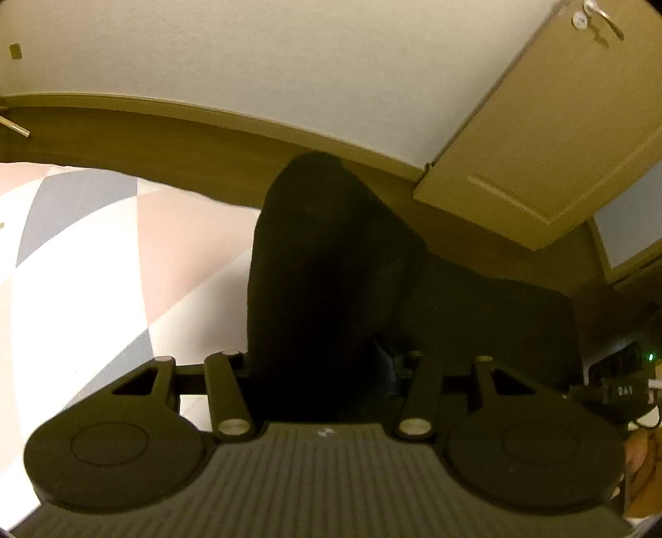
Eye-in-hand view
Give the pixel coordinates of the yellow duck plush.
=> not in view
Quick one: the point at x=513, y=122 nearer the lens than the point at x=159, y=312? Return a boolean.
=> false
I'm wondering how far the point at x=355, y=169 is from the point at x=180, y=439. [mm] Say it as you would aloud.
=> one thousand one hundred thirty-two millimetres
Where in the image can you see a patterned bedspread?
=> x=104, y=256
